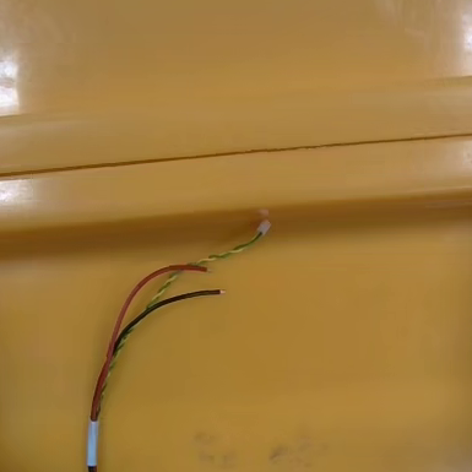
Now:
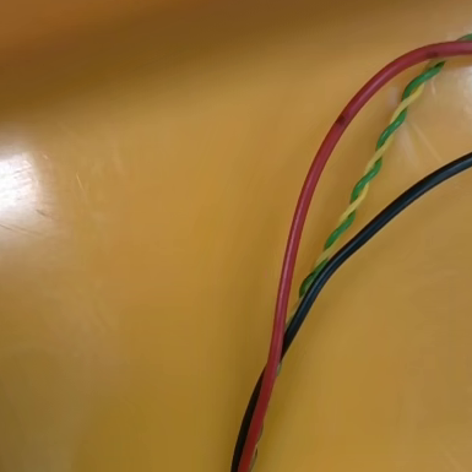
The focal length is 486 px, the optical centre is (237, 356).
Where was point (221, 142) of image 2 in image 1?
[104, 285]
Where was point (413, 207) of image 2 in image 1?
[174, 317]
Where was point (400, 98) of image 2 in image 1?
[170, 279]
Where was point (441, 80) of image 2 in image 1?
[185, 275]
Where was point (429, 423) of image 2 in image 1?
[178, 398]
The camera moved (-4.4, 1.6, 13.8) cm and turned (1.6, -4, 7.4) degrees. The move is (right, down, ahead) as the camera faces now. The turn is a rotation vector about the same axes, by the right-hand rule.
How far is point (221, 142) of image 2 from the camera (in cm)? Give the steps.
In image 1: (104, 285)
Lens distortion: small
Corrected for the turn = (104, 285) rotated by (-1.6, 4, -7.4) degrees = (133, 315)
Disparity in y = 315 - 142 = 173 px
Pixels from centre = 315 - 356 = -41 px
Depth = (focal length × move down - pixels from centre × move ahead) / disparity = (486 × 1.6 - (-41) × 13.8) / 173 = (777.6 - (-565.8)) / 173 = 1343.4 / 173 = 7.8 cm
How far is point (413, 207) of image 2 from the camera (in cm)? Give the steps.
In image 1: (174, 317)
Lens distortion: small
Corrected for the turn = (174, 317) rotated by (-1.6, 4, -7.4) degrees = (205, 337)
Disparity in x = 205 - 413 = -208 px
Pixels from centre = 205 - 237 = -32 px
Depth = (focal length × move right - pixels from centre × move ahead) / disparity = (486 × (-4.4) - (-32) × 13.8) / (-208) = (-2138.4 - (-441.6)) / (-208) = -1696.8 / (-208) = 8.2 cm
